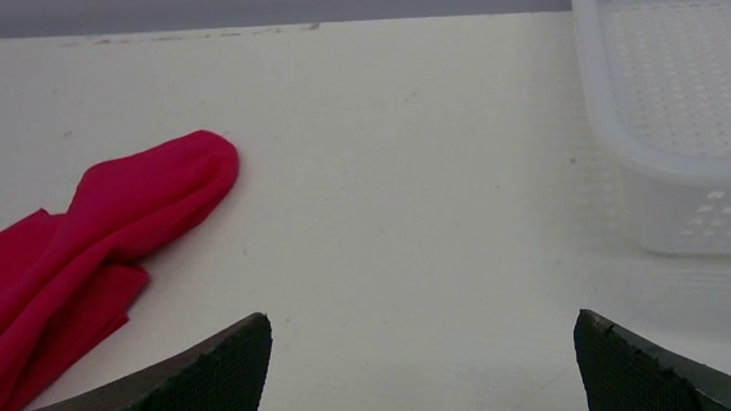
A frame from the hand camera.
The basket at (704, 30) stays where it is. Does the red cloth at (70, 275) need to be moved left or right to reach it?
right

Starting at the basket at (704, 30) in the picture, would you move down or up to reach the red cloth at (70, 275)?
down

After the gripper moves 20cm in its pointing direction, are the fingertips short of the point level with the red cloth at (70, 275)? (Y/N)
N

